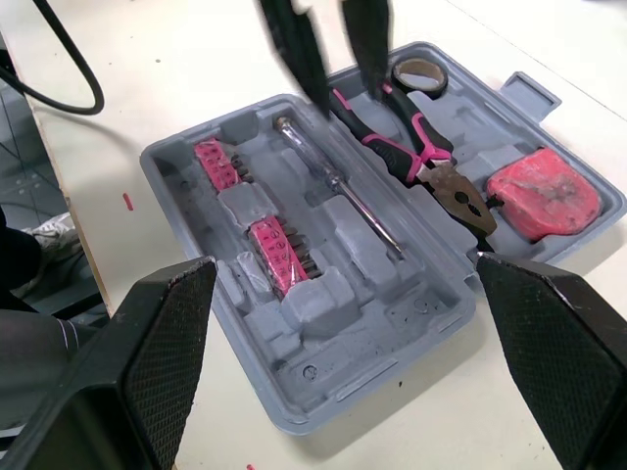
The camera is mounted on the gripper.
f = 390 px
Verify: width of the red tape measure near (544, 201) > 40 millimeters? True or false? true
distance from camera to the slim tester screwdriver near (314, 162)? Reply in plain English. The depth of the slim tester screwdriver near (314, 162) is 26.1 centimeters.
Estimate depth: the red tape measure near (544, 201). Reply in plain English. The estimated depth of the red tape measure near (544, 201) from the camera is 22.9 centimeters.
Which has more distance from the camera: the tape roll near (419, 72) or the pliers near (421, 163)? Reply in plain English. Between the tape roll near (419, 72) and the pliers near (421, 163), the one that lies farther from the camera is the tape roll.
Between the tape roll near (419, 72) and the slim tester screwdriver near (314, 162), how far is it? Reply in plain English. The 3D distance between the slim tester screwdriver near (314, 162) and the tape roll near (419, 72) comes to 12.8 centimeters.
